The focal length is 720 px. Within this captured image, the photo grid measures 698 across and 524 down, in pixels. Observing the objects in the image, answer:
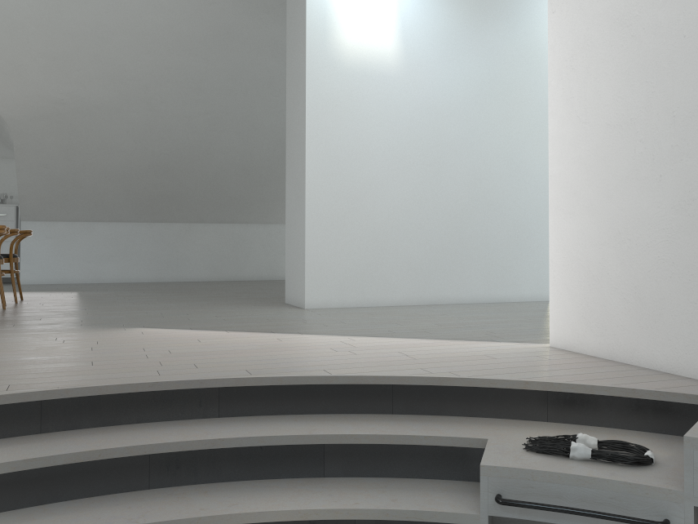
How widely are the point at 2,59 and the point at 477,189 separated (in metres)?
5.53

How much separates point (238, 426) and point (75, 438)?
64cm

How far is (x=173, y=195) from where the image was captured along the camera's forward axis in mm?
10678

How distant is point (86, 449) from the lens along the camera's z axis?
2.78 meters

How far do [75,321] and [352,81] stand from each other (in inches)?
127

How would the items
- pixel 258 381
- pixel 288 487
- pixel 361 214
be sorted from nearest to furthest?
pixel 288 487 → pixel 258 381 → pixel 361 214

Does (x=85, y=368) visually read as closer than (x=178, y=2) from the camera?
Yes

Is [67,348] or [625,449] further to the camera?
[67,348]

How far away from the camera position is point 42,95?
28.6ft

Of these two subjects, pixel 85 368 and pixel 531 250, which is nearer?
pixel 85 368

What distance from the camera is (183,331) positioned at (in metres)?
4.96

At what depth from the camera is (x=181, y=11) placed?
8098 mm

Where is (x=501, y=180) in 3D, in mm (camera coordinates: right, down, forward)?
(1556, -830, 7322)

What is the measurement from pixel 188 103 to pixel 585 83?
643 cm

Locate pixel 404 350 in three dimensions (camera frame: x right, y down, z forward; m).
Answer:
(0.31, 0.49, 4.08)

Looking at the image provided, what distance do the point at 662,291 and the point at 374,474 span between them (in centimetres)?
160

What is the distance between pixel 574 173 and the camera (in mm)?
3980

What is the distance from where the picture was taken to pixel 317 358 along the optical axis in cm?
380

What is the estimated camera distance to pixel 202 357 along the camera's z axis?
3.84 meters

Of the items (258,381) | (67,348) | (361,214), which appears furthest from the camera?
(361,214)

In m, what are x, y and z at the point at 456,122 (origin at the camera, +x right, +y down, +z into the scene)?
(1.07, -1.40, 7.13)

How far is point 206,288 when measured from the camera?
9.62m

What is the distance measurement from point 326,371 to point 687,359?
1643 mm
